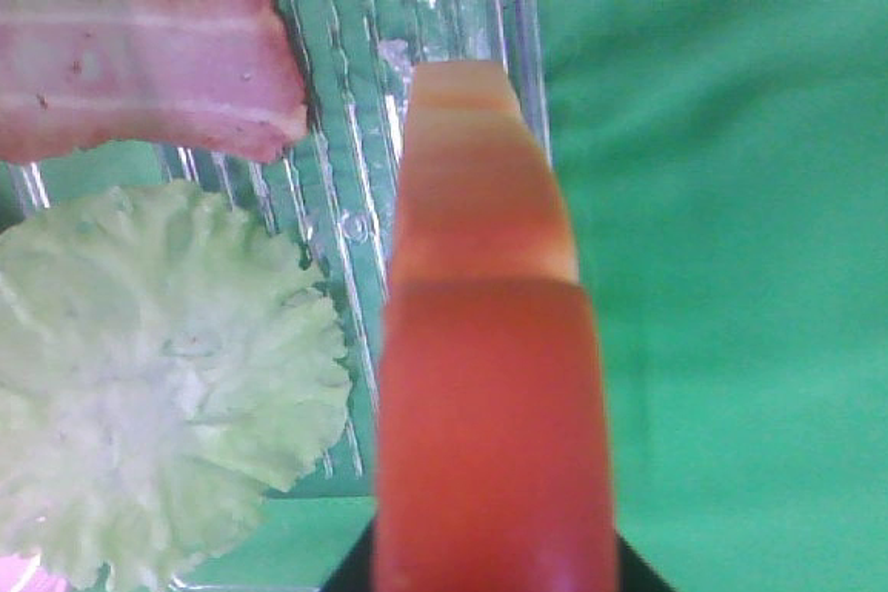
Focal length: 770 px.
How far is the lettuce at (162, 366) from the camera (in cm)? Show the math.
True span: about 11.7 cm
Opposite edges: (162, 186), (162, 591)
Apparent span = 591 - 186 = 405 px
Depth = focal length * true span / apparent span = 770 * 11.7 / 405 = 22.2 cm
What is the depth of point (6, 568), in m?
0.312
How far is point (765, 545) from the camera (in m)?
0.244
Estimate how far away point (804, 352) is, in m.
0.218
